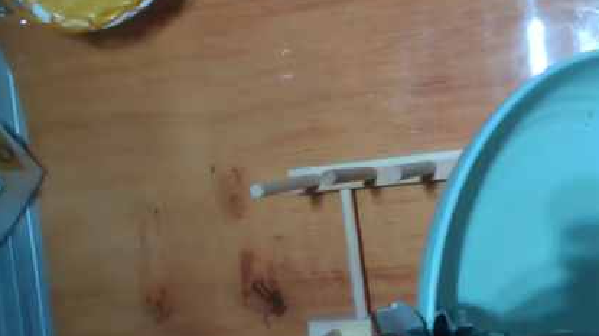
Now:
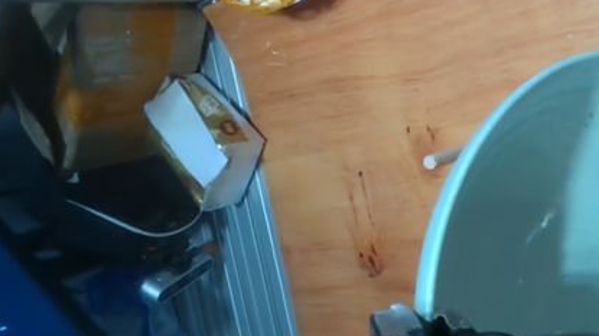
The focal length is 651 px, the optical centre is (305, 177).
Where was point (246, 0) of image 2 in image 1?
[44, 18]
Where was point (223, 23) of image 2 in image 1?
[9, 40]
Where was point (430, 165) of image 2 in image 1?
[257, 193]
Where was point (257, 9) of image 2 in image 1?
[57, 28]
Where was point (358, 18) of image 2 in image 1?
[168, 55]
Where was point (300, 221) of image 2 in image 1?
[78, 262]
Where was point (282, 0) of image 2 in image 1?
[89, 23]
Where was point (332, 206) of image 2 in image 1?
[119, 247]
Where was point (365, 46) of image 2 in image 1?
[174, 84]
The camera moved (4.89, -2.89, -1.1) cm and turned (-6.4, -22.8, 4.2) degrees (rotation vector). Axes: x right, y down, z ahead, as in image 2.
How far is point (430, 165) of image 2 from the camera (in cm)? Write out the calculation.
Match in image 1: (257, 193)
Lens distortion: small
Without the rotation = (257, 193) rotated by (6.4, 22.8, -4.2) degrees = (523, 112)
Disparity in x = 523 − 430 = 93 px
Pixels from centre = 523 − 305 = 218 px
Depth = (focal length × move right − pixels from centre × move ahead) ÷ disparity = (651 × 4.89 − 218 × (-1.1)) ÷ 93 = (3183.39 − (-239.8)) ÷ 93 = 3423.19 ÷ 93 = 36.8 cm
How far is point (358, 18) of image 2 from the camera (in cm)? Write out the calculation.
Match in image 1: (168, 55)
Lens distortion: small
Without the rotation = (168, 55) rotated by (6.4, 22.8, -4.2) degrees = (419, -21)
Disparity in x = 419 − 358 = 61 px
Pixels from centre = 419 − 305 = 114 px
Depth = (focal length × move right − pixels from centre × move ahead) ÷ disparity = (651 × 4.89 − 114 × (-1.1)) ÷ 61 = (3183.39 − (-125.4)) ÷ 61 = 3308.79 ÷ 61 = 54.2 cm
